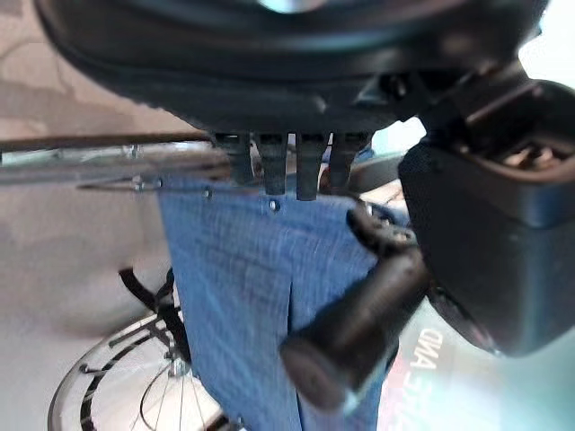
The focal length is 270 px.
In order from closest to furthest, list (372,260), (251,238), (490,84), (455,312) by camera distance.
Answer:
1. (490,84)
2. (455,312)
3. (372,260)
4. (251,238)

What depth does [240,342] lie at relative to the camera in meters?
0.406

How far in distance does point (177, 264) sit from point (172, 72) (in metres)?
0.470

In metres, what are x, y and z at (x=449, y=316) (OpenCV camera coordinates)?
(0.042, 0.026, 0.076)

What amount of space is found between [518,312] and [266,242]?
279 millimetres

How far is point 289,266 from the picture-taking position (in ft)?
1.010

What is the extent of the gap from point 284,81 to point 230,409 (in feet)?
1.953

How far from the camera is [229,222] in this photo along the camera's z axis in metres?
0.359

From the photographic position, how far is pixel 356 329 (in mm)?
95

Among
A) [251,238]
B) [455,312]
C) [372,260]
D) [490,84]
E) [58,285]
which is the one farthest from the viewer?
[58,285]

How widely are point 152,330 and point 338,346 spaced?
885 mm

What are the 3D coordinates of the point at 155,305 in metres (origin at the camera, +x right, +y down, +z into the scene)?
(-0.352, 0.202, 0.668)

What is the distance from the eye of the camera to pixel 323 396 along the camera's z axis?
8.7 cm

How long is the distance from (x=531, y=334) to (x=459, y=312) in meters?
0.015

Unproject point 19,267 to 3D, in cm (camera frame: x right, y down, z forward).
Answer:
(-62.7, 9.8, 60.4)

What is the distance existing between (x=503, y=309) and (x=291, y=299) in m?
0.269

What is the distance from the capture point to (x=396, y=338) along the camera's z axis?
0.343 feet

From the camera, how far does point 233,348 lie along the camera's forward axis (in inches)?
16.76

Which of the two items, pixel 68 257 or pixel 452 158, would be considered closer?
pixel 452 158

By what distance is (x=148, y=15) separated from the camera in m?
0.042

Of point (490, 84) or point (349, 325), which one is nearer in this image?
point (490, 84)

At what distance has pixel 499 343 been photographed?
0.066m

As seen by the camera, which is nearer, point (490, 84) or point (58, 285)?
point (490, 84)
